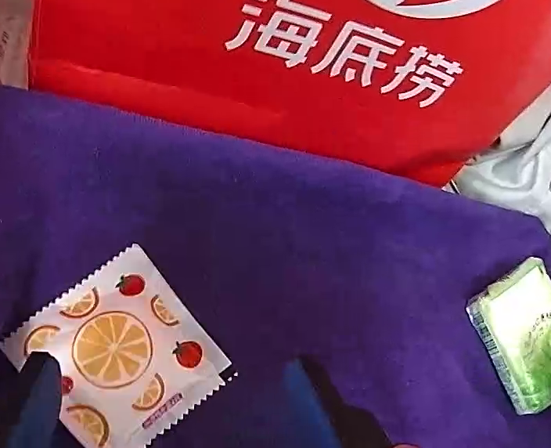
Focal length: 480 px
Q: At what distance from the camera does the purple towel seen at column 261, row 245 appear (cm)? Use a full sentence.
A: By my estimate, the purple towel seen at column 261, row 245 is 20.6 centimeters from the camera.
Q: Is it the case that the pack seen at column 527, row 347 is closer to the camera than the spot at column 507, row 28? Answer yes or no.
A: No
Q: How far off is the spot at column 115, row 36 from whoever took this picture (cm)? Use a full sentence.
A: By my estimate, the spot at column 115, row 36 is 14.8 centimeters from the camera.
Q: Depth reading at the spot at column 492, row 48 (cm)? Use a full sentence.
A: The camera is separated from the spot at column 492, row 48 by 17.4 centimeters.
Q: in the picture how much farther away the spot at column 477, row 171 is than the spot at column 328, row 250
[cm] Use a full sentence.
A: Subtracting the depth of the spot at column 328, row 250 from that of the spot at column 477, row 171 gives 8.2 centimeters.
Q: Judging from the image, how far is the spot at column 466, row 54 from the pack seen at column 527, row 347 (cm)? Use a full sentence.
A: Measured in 3D, the distance from the spot at column 466, row 54 to the pack seen at column 527, row 347 is 15.7 centimeters.
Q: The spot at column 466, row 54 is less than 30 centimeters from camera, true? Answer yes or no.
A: Yes
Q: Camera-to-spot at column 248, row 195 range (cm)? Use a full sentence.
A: The spot at column 248, row 195 is at a depth of 20.2 centimeters.
